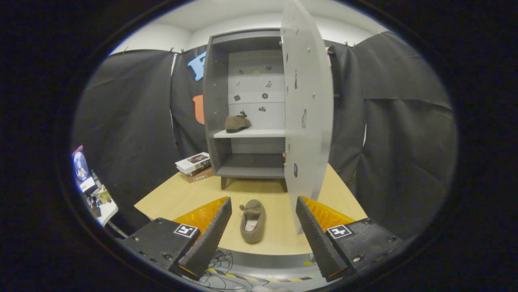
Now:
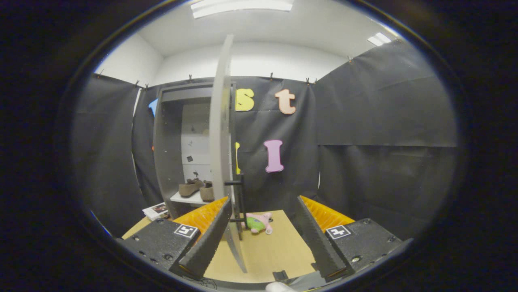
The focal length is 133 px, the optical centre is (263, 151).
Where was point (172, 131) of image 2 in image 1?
[221, 73]
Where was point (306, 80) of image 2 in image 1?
[345, 43]
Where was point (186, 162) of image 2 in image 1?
[233, 101]
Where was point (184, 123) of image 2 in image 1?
[231, 67]
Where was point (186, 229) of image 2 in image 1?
on the gripper
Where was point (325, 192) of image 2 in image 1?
[370, 149]
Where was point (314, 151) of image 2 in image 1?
[361, 105]
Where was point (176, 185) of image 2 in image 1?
[222, 122]
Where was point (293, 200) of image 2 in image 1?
[339, 154]
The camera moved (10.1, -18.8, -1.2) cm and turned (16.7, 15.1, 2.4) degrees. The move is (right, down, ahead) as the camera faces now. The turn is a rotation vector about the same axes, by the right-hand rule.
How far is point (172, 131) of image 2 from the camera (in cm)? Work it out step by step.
In image 1: (221, 73)
Lens distortion: too large to triangulate
Depth by eye ~ 61.9 cm
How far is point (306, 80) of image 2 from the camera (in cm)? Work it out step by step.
In image 1: (345, 43)
Lens distortion: too large to triangulate
Depth by eye ~ 108.0 cm
